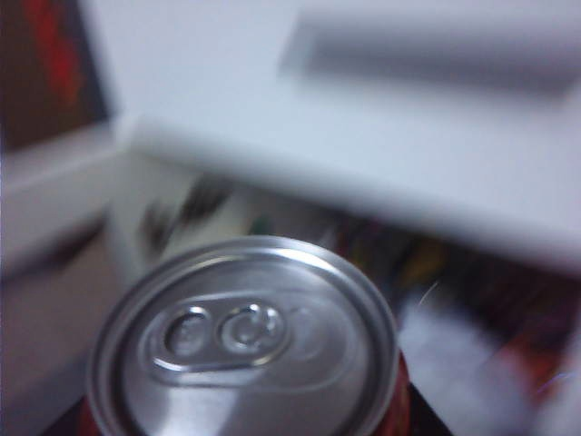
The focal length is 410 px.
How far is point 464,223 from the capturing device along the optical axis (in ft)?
0.770

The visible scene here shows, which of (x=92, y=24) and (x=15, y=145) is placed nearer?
(x=92, y=24)

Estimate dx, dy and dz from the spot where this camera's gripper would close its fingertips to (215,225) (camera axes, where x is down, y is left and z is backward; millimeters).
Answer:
(-26, 91, -418)

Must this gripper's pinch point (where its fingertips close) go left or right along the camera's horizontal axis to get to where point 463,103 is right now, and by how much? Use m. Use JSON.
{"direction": "right", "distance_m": 0.093}

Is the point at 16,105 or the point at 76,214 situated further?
the point at 16,105

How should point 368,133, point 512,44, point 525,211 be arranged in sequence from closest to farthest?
point 512,44 → point 525,211 → point 368,133

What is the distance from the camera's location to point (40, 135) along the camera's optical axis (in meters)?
1.393

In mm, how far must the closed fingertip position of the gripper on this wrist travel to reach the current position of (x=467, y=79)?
174

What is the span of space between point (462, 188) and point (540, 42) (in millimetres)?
78

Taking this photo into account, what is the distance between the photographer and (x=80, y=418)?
77mm

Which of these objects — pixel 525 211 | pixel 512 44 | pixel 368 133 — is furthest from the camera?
pixel 368 133

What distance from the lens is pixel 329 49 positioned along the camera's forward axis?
24.0 centimetres

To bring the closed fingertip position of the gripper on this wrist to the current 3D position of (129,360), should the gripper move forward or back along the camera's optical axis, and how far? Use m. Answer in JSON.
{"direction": "back", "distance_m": 0.018}

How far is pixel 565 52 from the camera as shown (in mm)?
174

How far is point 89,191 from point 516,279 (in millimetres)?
686

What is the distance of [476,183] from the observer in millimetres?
221

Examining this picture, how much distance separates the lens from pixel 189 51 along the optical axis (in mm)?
309

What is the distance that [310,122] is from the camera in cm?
27.0

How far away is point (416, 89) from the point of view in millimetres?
219

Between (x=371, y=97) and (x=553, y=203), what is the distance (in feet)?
0.354

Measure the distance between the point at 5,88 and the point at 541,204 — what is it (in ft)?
5.001

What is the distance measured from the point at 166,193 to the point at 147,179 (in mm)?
30

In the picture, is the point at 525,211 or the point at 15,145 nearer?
the point at 525,211

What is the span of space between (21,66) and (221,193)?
1175 mm

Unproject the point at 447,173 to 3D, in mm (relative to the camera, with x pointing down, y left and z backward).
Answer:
(-24, -84, -228)

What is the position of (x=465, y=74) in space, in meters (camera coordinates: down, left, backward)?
(-0.069, -0.082, -0.201)

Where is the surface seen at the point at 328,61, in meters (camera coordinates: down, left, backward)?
(-0.091, -0.019, -0.243)
